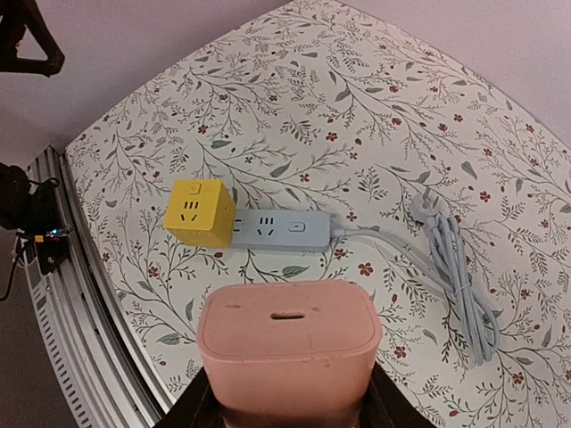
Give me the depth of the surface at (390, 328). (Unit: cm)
30.8
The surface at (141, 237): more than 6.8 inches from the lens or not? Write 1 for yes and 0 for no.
1
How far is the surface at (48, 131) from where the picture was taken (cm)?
51.5
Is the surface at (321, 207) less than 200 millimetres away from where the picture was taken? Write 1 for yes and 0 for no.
0
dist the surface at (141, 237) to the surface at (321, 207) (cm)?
25.5
